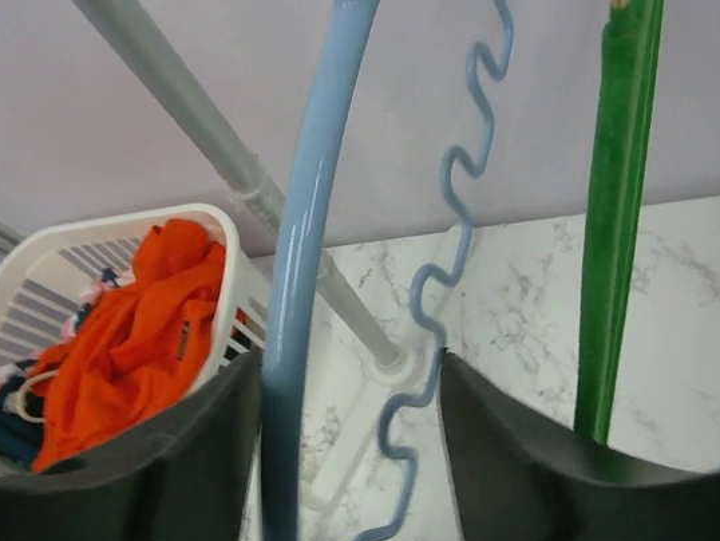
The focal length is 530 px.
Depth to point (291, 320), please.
approx. 132 millimetres

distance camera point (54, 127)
approx. 566 millimetres

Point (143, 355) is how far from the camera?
approx. 516 millimetres

